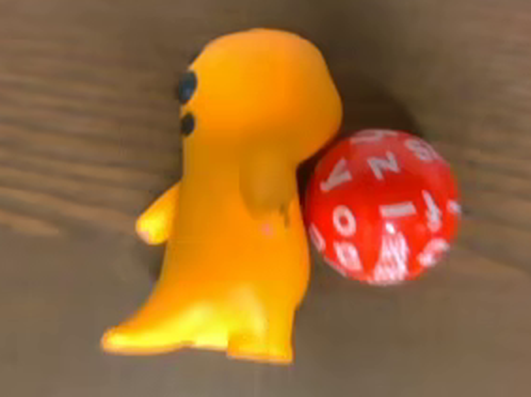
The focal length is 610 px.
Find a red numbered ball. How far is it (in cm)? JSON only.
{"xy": [383, 204], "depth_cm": 22.9}
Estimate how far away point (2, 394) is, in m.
0.287
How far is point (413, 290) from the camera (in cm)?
28.8
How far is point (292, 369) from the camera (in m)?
0.284
